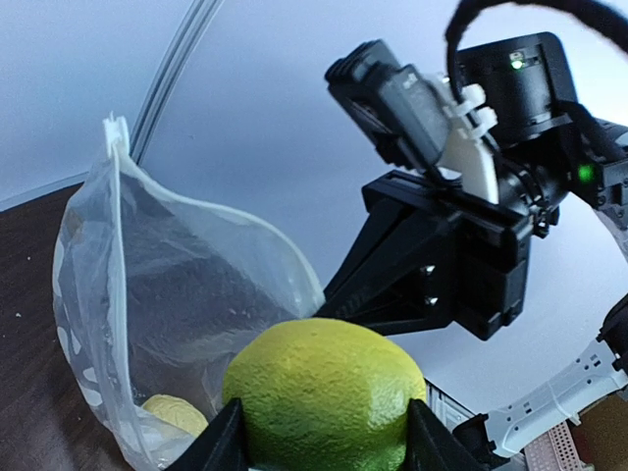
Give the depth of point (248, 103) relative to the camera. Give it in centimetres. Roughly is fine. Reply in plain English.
Point (248, 103) appears at a camera distance of 50 centimetres.

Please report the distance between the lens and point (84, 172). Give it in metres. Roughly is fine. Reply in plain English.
Along the camera's viewing axis, point (84, 172) is 0.47 metres out.

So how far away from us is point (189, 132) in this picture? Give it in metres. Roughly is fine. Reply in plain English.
The estimated depth of point (189, 132) from the camera is 0.54 metres.

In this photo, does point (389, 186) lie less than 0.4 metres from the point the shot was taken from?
yes

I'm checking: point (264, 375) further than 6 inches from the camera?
no

